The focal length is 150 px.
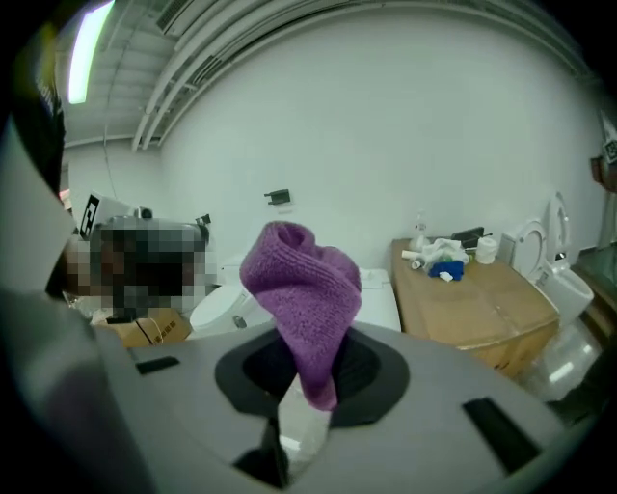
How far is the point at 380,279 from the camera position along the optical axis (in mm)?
808

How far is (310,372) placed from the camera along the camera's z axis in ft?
0.255

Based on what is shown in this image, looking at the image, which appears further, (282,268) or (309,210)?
(309,210)

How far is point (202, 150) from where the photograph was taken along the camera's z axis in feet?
3.928

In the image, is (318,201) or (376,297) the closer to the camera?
(376,297)

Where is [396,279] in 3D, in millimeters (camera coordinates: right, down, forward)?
(446, 169, 700)

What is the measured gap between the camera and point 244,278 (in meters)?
0.079

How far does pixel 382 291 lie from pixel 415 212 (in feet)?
1.851

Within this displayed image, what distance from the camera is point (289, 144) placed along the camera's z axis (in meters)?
0.921

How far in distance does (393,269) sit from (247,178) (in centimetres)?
133.1

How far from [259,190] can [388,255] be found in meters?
1.147

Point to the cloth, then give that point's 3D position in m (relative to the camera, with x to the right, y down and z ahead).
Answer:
(301,289), at (-0.006, 0.023, 0.076)

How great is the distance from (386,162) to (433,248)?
1.906ft

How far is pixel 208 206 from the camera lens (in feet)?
4.728

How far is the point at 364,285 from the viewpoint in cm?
79.7

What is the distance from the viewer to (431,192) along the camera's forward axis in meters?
0.741

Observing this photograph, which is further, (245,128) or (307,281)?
(245,128)

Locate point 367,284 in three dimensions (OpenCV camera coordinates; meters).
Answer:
(0.320, 0.213, 0.800)
